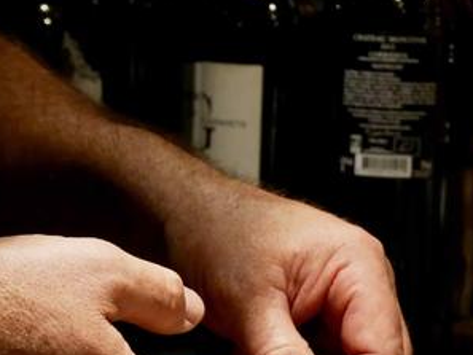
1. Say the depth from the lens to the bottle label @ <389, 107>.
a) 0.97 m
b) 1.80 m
b) 1.80 m
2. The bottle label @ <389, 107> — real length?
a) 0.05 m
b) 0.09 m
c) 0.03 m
b) 0.09 m
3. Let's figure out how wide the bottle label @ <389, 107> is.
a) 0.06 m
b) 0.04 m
a) 0.06 m
